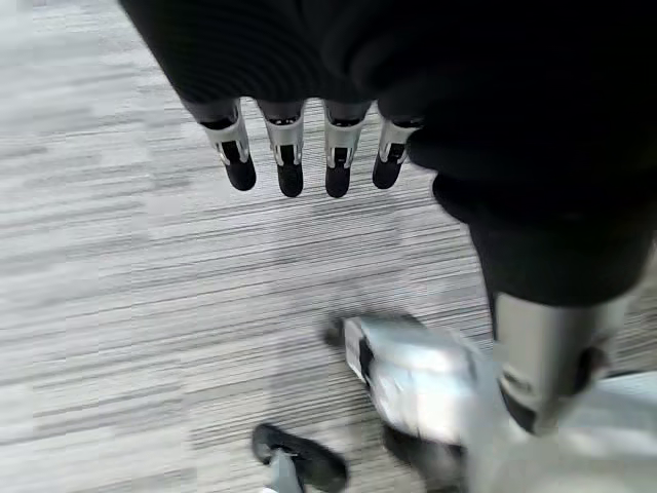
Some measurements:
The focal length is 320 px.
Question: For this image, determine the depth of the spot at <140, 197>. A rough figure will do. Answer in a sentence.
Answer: The camera is separated from the spot at <140, 197> by 0.61 metres.

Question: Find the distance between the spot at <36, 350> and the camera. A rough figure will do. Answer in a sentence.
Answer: From the look of it, the spot at <36, 350> is 0.59 metres from the camera.

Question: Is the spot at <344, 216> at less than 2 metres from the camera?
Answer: yep

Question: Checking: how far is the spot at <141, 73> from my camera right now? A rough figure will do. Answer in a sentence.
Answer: Along the camera's viewing axis, the spot at <141, 73> is 0.63 metres out.

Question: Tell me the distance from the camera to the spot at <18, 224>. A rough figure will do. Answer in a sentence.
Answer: From the viewpoint of this photo, the spot at <18, 224> is 0.61 metres away.

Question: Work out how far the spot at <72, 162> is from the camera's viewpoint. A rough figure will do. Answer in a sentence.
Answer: Measured from the camera, the spot at <72, 162> is 0.62 metres away.

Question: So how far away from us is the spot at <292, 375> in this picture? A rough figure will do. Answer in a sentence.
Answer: The spot at <292, 375> lies at roughly 0.61 metres from the camera.

